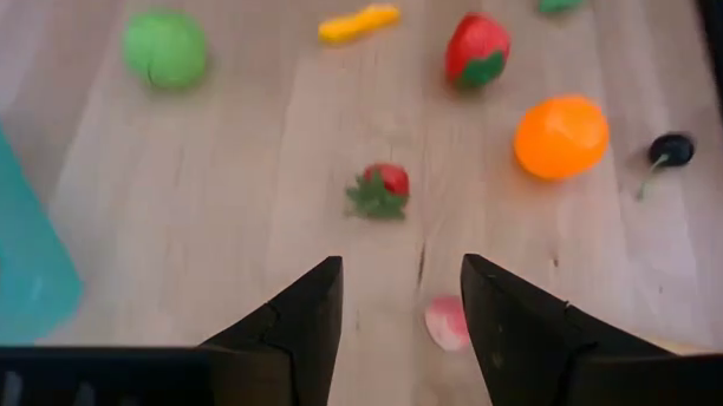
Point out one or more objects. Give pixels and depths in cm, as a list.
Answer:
- strawberry (379, 190): 22.4 cm

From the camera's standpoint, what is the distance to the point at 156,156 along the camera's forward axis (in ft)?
0.78

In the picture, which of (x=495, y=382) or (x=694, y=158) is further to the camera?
(x=694, y=158)

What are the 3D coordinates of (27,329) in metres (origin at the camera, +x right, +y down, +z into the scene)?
(-0.170, 0.065, 0.191)

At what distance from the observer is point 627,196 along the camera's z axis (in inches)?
10.21

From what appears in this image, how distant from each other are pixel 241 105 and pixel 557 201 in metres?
0.22

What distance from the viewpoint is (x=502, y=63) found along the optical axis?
0.26m

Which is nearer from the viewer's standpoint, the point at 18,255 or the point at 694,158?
the point at 18,255

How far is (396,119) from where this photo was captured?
26.5 cm

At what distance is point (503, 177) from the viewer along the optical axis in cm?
25.3

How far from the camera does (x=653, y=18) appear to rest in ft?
1.06

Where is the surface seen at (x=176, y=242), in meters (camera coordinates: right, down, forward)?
(-0.106, 0.023, 0.217)

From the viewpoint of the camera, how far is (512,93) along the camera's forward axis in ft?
0.93

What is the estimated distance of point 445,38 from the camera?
11.74 inches

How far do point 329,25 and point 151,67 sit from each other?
0.12m

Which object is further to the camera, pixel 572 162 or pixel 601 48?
pixel 601 48

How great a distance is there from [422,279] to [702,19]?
34.2cm

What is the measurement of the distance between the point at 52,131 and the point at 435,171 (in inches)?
9.65
